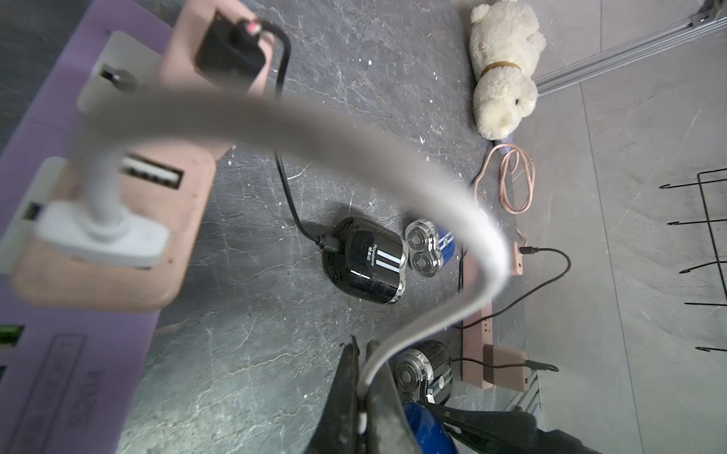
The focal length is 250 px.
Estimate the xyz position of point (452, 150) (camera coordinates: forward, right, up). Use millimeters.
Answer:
(402, 144, 100)

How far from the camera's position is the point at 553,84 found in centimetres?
71.4

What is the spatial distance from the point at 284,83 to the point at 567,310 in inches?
31.32

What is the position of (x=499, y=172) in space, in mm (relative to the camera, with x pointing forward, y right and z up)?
(614, 333, 102)

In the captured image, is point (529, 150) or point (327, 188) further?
point (529, 150)

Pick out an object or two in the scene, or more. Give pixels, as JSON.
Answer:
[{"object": "white cord", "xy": [315, 129]}]

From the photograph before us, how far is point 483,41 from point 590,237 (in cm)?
51.6

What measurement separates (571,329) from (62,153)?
2.841ft

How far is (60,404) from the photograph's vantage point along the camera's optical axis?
0.073 meters

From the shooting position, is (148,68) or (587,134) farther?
(587,134)

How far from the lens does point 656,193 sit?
569mm

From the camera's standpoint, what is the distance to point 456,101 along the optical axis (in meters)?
0.445

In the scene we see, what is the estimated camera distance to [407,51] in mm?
326

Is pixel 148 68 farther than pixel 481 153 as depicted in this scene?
No

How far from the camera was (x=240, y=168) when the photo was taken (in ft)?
0.490

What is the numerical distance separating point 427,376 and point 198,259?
19.2 cm

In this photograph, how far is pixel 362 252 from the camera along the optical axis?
6.89 inches

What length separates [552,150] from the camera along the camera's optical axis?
71.8 cm
